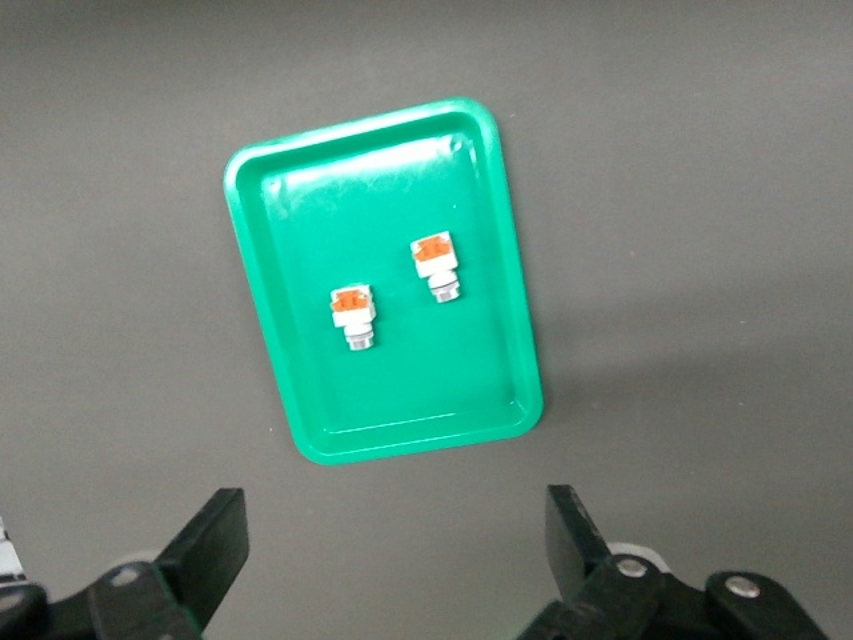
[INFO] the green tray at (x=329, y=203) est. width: 26.5 centimetres
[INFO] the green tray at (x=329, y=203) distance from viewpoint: 51.9 centimetres
